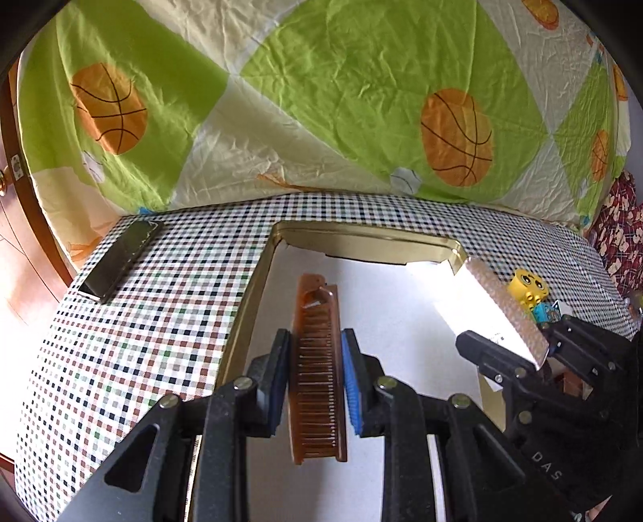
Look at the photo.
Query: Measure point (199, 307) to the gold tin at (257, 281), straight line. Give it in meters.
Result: approx. 0.071 meters
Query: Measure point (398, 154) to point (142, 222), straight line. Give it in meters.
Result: approx. 0.404 meters
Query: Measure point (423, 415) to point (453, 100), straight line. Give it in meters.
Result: approx. 0.370 meters
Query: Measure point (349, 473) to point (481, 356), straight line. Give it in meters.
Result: approx. 0.109 meters
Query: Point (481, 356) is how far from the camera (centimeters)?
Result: approx. 10.7 centimeters
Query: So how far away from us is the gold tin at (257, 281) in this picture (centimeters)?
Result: approx. 20.3 centimeters
